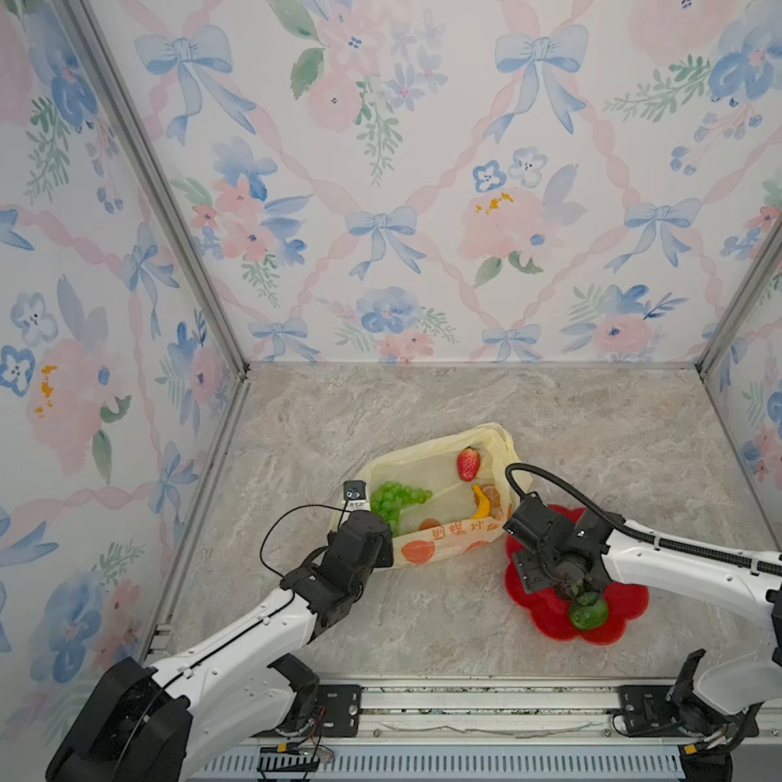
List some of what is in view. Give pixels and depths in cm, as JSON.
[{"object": "aluminium base rail frame", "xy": [395, 728], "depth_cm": 74.3}]
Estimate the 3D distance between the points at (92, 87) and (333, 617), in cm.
87.4
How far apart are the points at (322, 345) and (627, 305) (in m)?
0.744
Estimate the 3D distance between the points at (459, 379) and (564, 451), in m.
0.314
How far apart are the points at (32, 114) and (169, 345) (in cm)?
41.8
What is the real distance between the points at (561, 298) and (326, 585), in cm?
80.6
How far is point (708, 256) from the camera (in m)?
1.032
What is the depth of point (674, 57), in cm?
77.3
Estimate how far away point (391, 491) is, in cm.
95.3
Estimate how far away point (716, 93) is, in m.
0.804
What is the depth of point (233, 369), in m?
1.237
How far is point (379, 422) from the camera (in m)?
1.117
